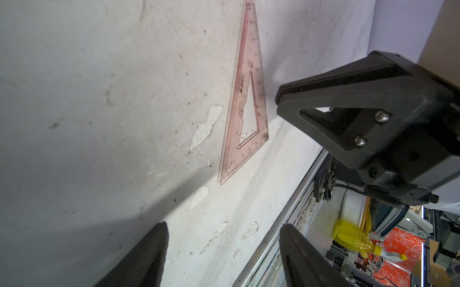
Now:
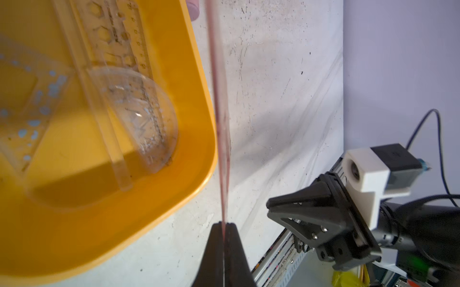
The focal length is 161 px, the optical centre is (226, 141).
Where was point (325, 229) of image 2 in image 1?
moved
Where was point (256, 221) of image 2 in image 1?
[283, 151]
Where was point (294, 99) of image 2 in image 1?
out of view
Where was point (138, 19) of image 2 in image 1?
out of view
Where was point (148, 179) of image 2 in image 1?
out of view
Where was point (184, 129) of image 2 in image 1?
out of view
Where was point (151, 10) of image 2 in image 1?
out of view
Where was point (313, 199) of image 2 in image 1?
moved
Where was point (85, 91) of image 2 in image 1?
out of view
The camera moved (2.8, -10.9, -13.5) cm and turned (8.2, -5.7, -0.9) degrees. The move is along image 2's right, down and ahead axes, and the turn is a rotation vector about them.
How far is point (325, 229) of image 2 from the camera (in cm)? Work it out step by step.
In image 1: it moved, so can't triangulate
Depth by eye ≈ 19.4 cm
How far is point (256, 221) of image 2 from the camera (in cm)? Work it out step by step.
In image 1: (283, 151)
Lens distortion: small, but non-square pixels can throw off triangulation
Depth by eye ≈ 32.0 cm
